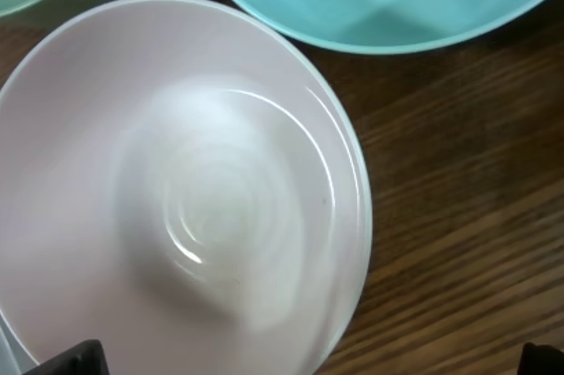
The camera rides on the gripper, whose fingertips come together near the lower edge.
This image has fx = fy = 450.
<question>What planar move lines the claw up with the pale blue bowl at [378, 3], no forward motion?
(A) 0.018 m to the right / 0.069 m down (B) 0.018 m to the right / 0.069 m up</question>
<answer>(B) 0.018 m to the right / 0.069 m up</answer>
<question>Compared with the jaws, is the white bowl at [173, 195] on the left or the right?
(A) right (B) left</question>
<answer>(B) left</answer>
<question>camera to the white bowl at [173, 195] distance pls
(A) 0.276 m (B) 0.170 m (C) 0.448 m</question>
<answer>(B) 0.170 m</answer>
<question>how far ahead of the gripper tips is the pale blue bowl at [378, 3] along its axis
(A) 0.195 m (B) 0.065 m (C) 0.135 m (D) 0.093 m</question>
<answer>(D) 0.093 m</answer>
